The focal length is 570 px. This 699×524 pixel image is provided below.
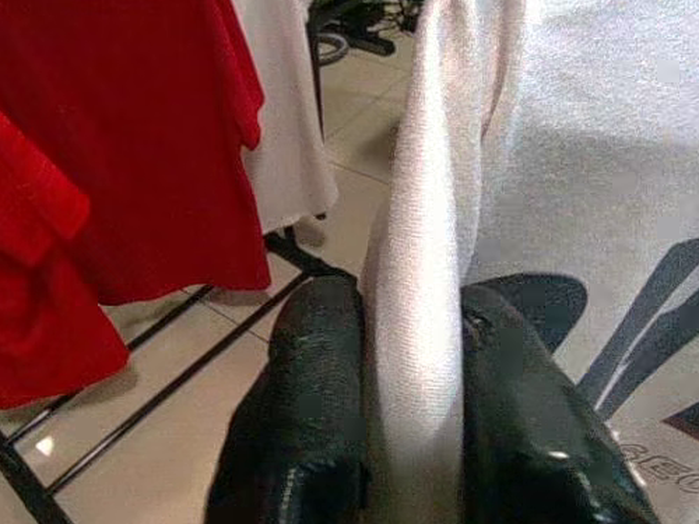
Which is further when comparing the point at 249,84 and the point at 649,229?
the point at 249,84

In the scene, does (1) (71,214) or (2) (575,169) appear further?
(1) (71,214)

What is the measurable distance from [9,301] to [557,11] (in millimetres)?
750

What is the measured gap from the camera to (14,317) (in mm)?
711

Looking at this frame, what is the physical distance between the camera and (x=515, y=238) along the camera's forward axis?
0.10 metres

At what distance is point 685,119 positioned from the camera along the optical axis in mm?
98

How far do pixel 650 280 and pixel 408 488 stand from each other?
0.08m

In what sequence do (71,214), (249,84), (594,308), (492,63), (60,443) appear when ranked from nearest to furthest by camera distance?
(492,63)
(594,308)
(71,214)
(249,84)
(60,443)

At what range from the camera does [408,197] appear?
0.07 meters

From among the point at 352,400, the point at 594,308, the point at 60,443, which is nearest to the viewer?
the point at 352,400

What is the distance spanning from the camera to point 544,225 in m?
0.10

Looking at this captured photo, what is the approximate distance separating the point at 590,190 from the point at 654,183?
0.040ft

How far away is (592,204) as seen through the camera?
10.2cm

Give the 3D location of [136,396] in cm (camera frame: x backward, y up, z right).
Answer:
(-102.3, -24.4, -38.5)

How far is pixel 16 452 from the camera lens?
3.130 ft

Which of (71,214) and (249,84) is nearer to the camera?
(71,214)

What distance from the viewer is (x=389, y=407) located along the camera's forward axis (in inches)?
2.56

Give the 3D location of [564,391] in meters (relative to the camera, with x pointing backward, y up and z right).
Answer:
(-0.063, -0.014, 0.024)

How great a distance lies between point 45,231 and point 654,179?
633 millimetres

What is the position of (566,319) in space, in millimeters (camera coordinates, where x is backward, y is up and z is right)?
(-119, -12, 46)

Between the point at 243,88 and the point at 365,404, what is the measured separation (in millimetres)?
750

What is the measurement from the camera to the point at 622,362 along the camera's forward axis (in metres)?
0.14
